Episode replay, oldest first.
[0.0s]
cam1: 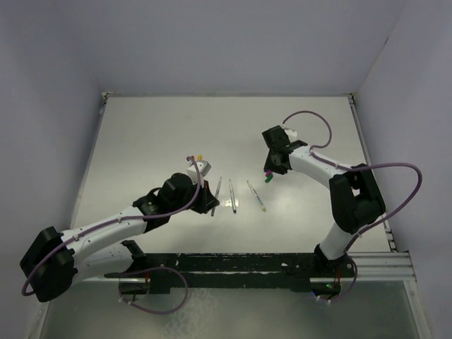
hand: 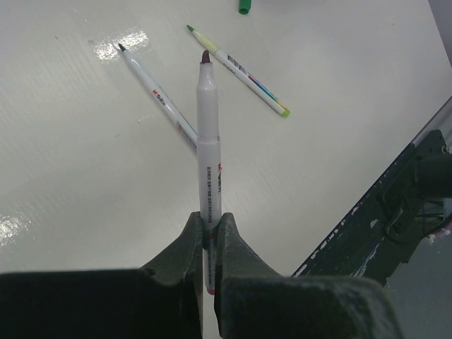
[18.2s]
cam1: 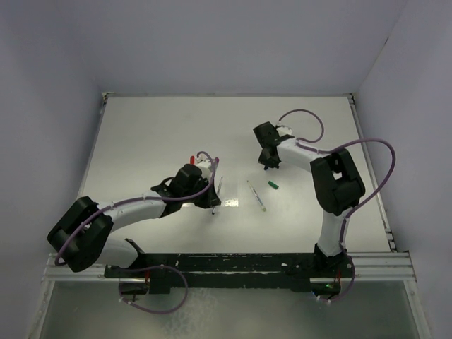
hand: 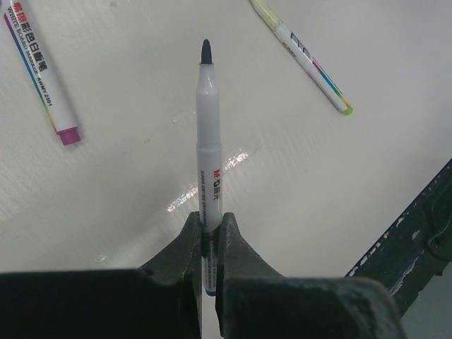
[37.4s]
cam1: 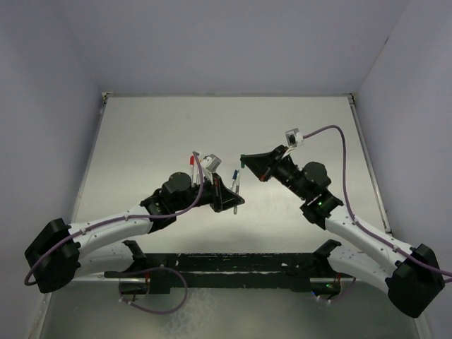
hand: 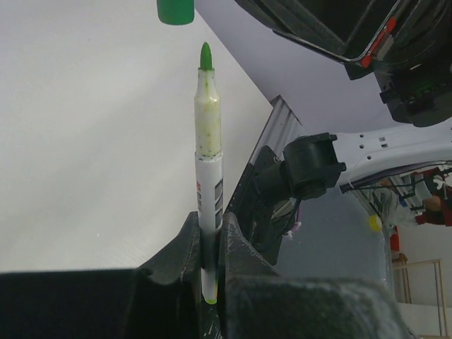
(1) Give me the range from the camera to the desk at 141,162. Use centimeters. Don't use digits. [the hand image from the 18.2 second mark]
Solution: Seventeen centimetres
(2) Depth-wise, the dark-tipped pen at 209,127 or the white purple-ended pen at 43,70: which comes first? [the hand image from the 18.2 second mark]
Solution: The dark-tipped pen
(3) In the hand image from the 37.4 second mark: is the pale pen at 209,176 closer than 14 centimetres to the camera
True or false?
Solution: True
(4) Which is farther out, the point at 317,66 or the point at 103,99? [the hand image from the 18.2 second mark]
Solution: The point at 317,66
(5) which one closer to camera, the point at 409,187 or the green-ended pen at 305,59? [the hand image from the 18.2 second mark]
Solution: The green-ended pen at 305,59
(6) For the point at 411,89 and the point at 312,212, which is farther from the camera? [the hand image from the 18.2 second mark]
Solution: The point at 411,89
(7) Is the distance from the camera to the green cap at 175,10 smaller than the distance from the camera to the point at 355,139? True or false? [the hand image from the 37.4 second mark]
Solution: True
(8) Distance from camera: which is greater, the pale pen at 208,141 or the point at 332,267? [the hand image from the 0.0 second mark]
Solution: The point at 332,267
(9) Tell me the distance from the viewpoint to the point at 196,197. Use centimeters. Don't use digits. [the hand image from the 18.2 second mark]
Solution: Nineteen centimetres
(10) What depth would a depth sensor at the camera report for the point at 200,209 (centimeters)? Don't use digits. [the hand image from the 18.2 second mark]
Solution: Twelve centimetres
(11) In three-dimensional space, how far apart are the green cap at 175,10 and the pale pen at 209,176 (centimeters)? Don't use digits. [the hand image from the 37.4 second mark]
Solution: Five centimetres
